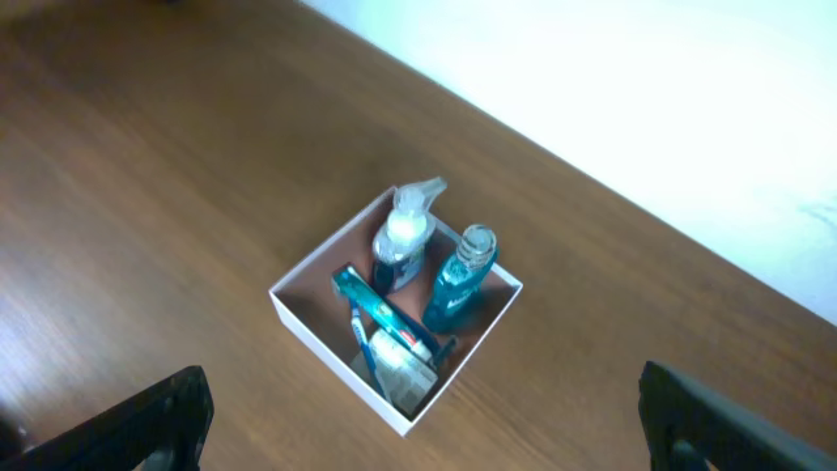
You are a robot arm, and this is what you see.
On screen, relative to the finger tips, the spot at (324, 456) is lower.
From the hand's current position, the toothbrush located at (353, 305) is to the left.
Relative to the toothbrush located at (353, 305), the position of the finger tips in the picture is lower.
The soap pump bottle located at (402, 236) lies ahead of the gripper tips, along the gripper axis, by 335 mm.
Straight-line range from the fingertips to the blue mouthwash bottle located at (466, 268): 321 mm.
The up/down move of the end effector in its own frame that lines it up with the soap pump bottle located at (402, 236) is 117 mm down.
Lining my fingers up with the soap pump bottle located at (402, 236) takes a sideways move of 16 mm left.
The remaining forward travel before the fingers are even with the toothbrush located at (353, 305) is 356 mm.
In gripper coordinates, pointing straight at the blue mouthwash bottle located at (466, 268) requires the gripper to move down.
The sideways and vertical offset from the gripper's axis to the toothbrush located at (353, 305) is 76 mm left and 218 mm down.
